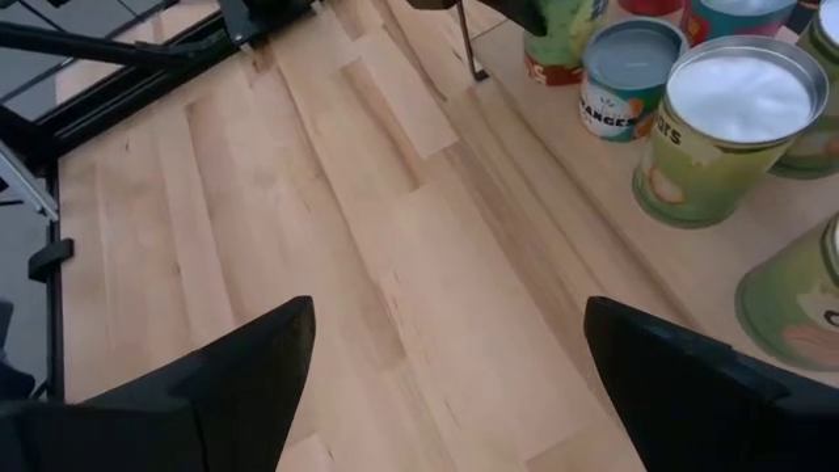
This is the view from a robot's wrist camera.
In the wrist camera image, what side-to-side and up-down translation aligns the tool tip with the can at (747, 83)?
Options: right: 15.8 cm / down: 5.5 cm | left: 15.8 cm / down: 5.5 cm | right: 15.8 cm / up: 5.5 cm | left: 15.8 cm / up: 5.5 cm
right: 15.8 cm / up: 5.5 cm
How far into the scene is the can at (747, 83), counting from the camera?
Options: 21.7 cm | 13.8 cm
21.7 cm
